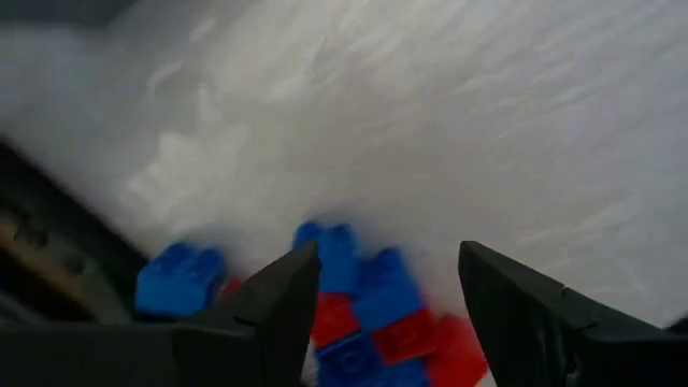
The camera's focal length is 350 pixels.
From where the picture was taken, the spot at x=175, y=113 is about 17 centimeters away.
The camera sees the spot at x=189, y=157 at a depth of 18 centimeters.
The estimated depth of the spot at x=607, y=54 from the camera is 17 centimeters.
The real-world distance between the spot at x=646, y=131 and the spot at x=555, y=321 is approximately 18 centimeters.
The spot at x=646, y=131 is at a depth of 18 centimeters.
